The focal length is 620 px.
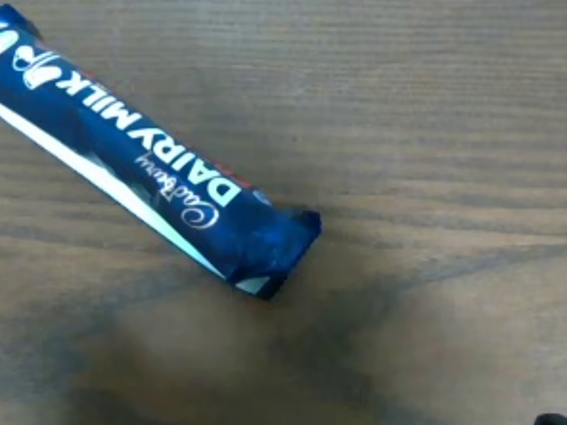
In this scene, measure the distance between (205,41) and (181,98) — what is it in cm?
2.9

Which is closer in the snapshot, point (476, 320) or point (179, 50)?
point (476, 320)

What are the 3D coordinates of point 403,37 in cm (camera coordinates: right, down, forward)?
(4.7, -7.0, 25.5)

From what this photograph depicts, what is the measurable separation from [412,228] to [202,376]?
88 mm

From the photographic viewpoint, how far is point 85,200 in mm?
214

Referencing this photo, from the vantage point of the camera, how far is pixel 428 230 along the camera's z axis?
0.220 m

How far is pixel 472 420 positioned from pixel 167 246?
4.37 inches

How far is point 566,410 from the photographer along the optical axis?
0.648 feet

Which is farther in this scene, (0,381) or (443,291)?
(443,291)

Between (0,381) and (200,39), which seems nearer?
(0,381)

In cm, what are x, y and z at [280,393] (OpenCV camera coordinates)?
(-0.1, 5.6, 19.2)

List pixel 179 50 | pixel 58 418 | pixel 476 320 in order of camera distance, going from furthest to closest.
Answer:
1. pixel 179 50
2. pixel 476 320
3. pixel 58 418

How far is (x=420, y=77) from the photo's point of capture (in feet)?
0.812

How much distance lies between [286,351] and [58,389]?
0.072 metres

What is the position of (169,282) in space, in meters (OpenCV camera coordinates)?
(-0.038, 0.023, 0.204)

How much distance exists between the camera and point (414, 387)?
0.196 m

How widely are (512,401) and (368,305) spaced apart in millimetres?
52

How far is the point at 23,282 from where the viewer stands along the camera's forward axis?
0.199 metres

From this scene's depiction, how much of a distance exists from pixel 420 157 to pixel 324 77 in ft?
0.159

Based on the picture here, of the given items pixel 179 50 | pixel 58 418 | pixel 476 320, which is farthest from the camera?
pixel 179 50

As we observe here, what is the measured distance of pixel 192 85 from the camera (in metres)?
0.238

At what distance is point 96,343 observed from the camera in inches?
7.60

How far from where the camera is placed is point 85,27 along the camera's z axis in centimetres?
24.6
